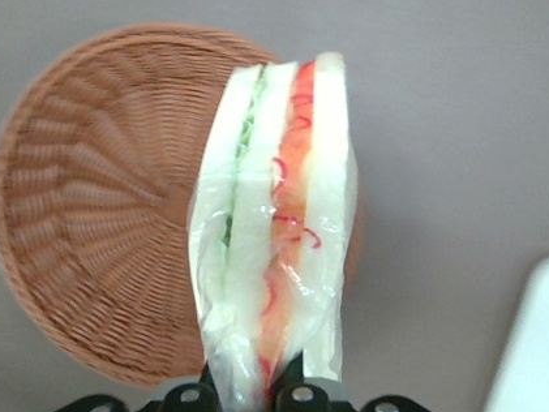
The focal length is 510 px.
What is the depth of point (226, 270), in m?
0.137
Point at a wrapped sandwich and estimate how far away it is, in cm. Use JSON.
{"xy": [277, 224], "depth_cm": 14.2}
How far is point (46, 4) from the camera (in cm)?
42.9
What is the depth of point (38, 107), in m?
0.391
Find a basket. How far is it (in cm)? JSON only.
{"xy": [88, 211], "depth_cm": 43.9}
